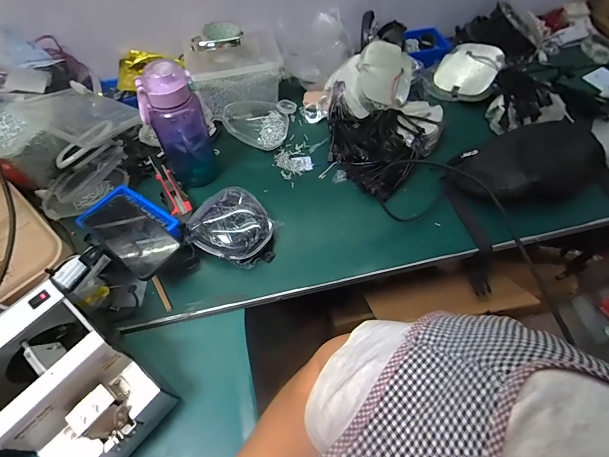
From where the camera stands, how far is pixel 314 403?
1.089ft

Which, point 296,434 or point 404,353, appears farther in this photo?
point 296,434

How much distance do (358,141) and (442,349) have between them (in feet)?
1.668

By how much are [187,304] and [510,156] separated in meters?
0.581

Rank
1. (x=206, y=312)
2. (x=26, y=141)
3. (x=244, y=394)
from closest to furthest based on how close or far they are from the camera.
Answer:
(x=244, y=394), (x=206, y=312), (x=26, y=141)

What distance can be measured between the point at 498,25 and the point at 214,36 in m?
0.670

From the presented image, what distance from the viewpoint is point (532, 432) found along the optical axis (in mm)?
177

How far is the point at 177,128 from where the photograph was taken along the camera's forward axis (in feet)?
1.888

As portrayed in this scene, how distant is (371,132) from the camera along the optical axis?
680 mm

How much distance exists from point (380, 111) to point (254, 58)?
30.2 cm

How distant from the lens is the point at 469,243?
60.3 cm

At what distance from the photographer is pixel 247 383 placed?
463 mm

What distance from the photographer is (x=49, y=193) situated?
2.060 feet

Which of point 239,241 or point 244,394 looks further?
point 239,241

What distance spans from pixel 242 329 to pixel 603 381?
15.86 inches

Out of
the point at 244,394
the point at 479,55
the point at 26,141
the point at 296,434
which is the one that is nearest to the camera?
the point at 296,434

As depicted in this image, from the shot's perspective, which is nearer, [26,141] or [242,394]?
[242,394]

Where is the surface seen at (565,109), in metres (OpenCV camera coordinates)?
(0.543, -0.248, 0.742)

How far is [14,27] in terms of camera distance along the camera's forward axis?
2.172 ft

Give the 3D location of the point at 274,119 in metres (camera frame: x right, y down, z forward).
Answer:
(-0.069, -0.242, 0.754)

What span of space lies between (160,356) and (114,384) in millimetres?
95

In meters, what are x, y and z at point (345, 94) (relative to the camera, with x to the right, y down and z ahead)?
(0.083, -0.282, 0.720)

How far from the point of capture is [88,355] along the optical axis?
33.9 centimetres
